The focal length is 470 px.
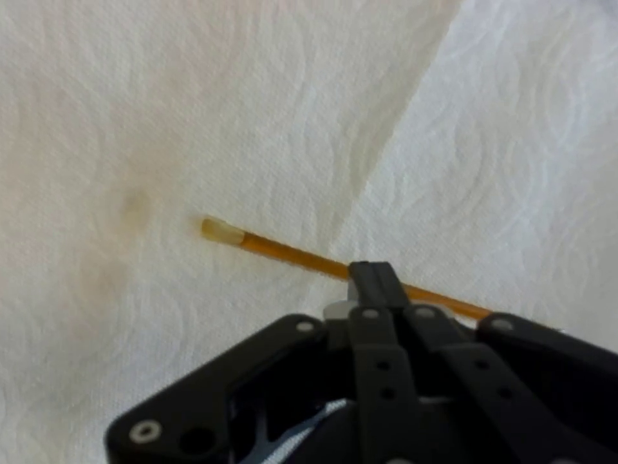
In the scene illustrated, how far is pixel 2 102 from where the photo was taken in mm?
144

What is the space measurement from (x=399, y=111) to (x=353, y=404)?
0.110m

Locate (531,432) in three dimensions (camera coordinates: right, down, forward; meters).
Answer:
(0.036, 0.033, 0.078)

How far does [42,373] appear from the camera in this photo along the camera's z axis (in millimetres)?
174

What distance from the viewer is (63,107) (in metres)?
0.148

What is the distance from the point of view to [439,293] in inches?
7.69

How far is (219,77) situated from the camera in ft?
0.503

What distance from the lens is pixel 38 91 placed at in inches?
5.70

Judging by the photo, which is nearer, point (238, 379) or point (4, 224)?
point (238, 379)

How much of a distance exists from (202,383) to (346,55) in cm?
11.5

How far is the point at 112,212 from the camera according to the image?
0.526 feet

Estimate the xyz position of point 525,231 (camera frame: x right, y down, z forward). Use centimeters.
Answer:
(8.6, 0.0, 19.3)

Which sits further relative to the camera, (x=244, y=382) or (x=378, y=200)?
(x=378, y=200)

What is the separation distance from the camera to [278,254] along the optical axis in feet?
0.580

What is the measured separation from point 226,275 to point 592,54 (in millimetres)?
155

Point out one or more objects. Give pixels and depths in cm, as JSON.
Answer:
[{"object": "white paper towel", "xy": [66, 162], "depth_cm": 15.3}]

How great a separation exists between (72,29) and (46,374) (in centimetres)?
12.3

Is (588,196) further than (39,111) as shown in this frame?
Yes
